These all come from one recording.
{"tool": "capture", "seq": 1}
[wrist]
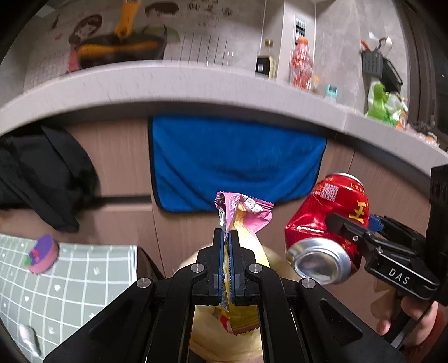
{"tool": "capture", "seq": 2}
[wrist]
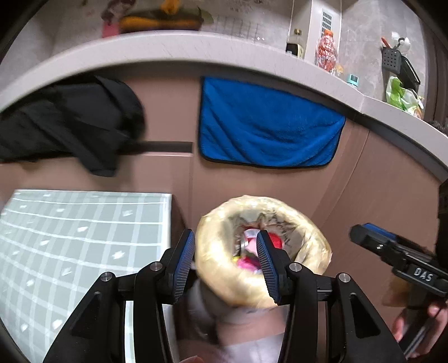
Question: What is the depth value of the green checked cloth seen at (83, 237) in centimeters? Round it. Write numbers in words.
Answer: twenty-three centimetres

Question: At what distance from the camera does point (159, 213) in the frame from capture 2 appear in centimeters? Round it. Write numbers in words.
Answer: thirty-two centimetres

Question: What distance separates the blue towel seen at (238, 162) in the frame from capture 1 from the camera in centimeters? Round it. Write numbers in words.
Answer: twenty-nine centimetres

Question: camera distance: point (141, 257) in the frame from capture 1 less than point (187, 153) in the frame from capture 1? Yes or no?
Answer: no

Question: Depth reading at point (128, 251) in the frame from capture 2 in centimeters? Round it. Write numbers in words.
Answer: twenty-four centimetres

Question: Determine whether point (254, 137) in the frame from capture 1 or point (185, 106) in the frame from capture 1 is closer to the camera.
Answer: point (185, 106) in the frame from capture 1

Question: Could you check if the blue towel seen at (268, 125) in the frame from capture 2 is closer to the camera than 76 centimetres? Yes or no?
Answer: yes

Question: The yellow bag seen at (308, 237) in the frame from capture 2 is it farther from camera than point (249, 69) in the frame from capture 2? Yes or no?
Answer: yes

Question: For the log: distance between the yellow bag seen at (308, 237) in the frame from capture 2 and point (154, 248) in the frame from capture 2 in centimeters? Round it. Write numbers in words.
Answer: thirty centimetres

